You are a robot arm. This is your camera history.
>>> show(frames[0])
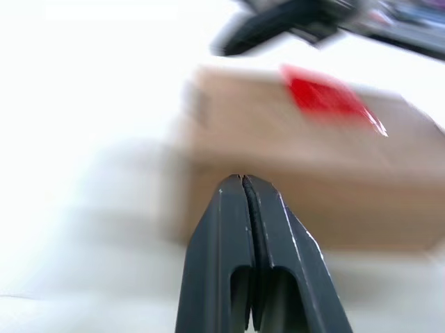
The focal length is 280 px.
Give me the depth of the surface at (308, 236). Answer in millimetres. 65 millimetres
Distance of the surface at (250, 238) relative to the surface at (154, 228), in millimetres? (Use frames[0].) 82 millimetres
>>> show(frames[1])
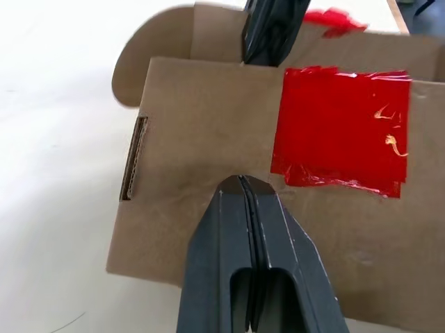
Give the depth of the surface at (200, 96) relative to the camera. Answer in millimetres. 111 millimetres
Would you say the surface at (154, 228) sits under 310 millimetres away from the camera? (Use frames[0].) Yes
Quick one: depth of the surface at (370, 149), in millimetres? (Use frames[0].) 127 millimetres
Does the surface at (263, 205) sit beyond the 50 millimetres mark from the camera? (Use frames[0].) Yes
